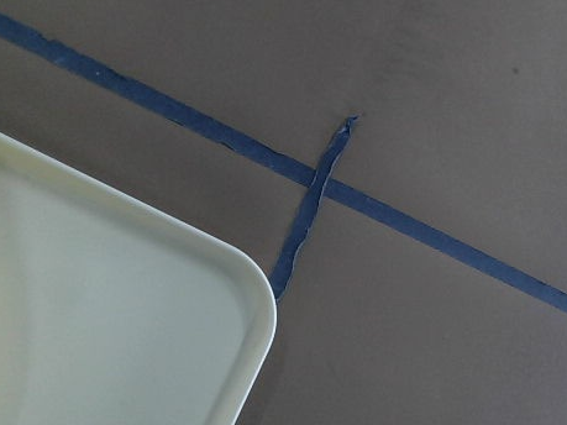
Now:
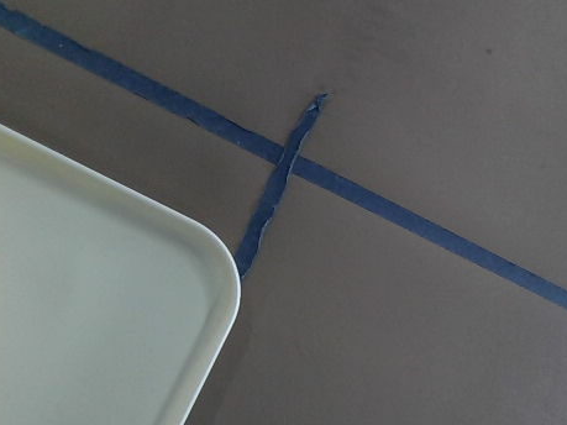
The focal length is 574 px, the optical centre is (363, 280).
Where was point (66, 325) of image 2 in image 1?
[104, 350]
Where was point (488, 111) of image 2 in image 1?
[516, 131]
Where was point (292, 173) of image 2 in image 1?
[324, 196]
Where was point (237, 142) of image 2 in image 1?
[270, 166]
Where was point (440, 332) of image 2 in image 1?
[472, 353]
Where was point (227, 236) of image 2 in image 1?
[262, 259]
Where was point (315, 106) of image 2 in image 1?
[346, 129]
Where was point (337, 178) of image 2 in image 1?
[369, 200]
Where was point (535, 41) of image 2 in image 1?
[561, 60]
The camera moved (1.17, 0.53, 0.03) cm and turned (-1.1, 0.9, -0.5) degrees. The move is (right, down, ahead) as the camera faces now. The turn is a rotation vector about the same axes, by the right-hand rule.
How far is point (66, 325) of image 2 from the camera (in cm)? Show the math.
In image 1: (104, 350)
Lens distortion: small
Without the rotation = (104, 350) rotated by (1.1, -0.9, 0.5) degrees = (93, 337)
Shift in x = 93 - 66 = 27 px
Pixels from centre = 93 - 363 = -270 px
Depth = (focal length · move right - pixels from centre · move ahead) / shift = (574 · 1.17 - (-270) · 0.03) / 27 = (671.58 - (-8.1)) / 27 = 679.68 / 27 = 25.2 cm
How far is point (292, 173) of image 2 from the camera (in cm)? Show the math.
In image 1: (324, 196)
Lens distortion: small
Without the rotation = (324, 196) rotated by (1.1, -0.9, 0.5) degrees = (316, 184)
Shift in x = 316 - 292 = 24 px
Pixels from centre = 316 - 363 = -47 px
Depth = (focal length · move right - pixels from centre · move ahead) / shift = (574 · 1.17 - (-47) · 0.03) / 24 = (671.58 - (-1.41)) / 24 = 672.99 / 24 = 28.0 cm
